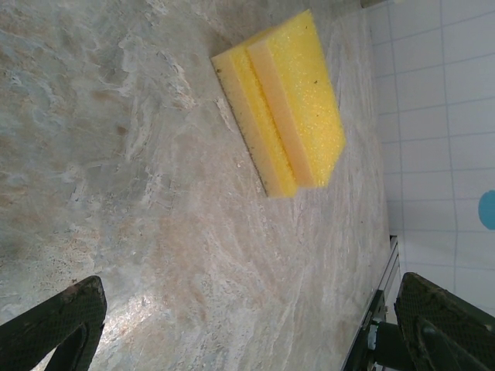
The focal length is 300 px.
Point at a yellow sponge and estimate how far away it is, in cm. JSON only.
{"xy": [288, 58], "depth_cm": 19.1}
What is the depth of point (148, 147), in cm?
15.4
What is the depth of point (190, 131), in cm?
17.9
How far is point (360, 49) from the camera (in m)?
0.504
